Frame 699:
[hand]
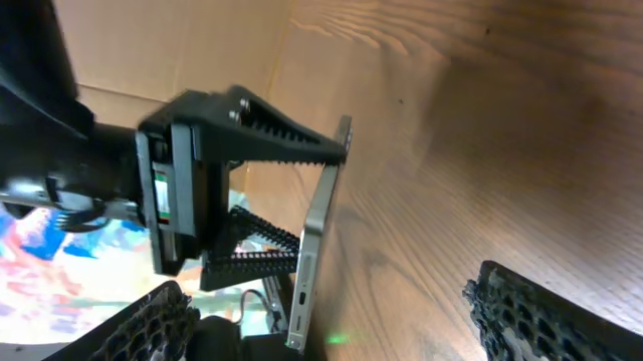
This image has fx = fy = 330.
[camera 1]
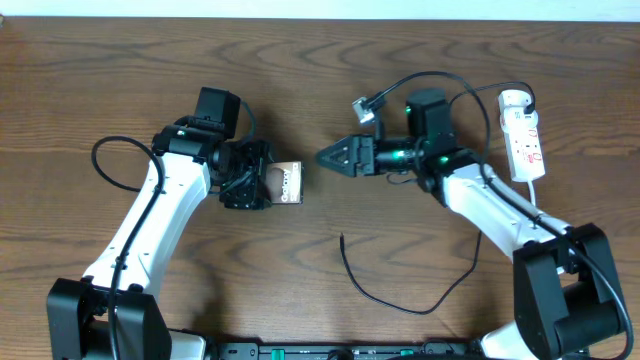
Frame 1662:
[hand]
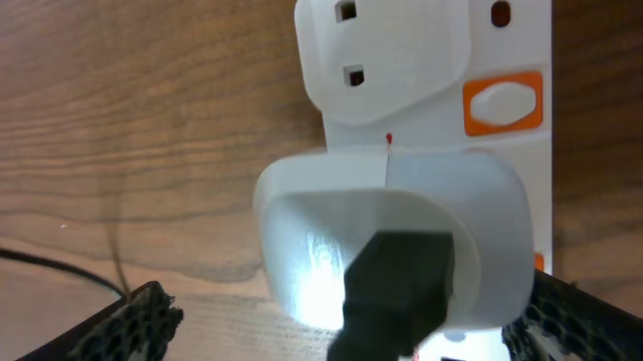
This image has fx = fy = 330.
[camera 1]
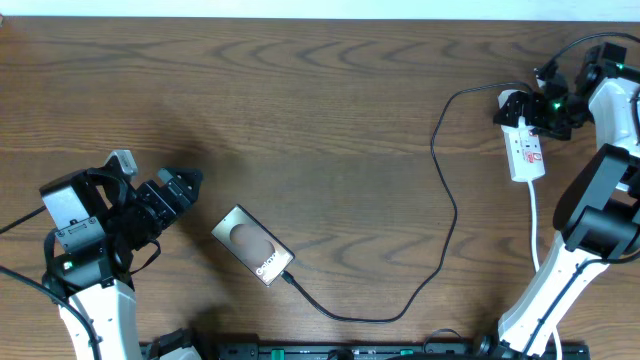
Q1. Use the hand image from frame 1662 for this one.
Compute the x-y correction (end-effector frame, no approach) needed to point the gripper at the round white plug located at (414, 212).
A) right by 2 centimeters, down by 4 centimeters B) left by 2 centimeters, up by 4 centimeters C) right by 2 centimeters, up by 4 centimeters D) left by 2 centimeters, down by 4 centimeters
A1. C)

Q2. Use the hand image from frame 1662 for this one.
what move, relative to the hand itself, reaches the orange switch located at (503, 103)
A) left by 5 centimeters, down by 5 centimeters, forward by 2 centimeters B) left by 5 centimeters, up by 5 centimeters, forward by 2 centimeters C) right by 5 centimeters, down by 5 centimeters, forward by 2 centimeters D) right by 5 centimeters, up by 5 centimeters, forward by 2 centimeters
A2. D)

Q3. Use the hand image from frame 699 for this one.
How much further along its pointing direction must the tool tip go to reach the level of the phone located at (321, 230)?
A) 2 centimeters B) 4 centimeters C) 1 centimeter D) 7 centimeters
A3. B)

